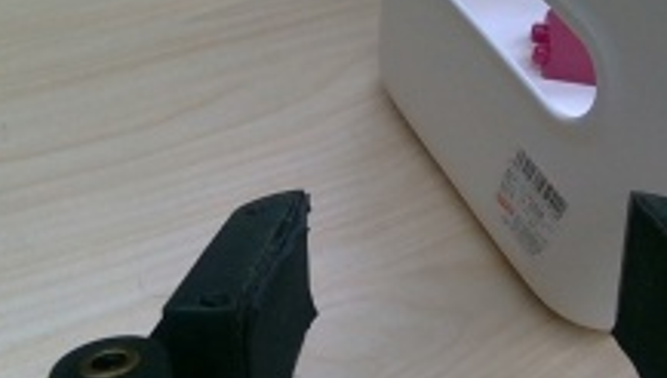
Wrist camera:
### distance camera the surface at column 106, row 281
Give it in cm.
Roughly 24.3 cm

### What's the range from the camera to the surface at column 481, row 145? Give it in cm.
Roughly 22.7 cm

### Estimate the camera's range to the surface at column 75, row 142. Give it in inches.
Roughly 11.0 in

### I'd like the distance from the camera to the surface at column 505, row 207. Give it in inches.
Roughly 8.8 in

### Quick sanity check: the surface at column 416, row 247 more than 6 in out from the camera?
Yes

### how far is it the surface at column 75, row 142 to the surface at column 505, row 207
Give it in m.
Roughly 0.171 m

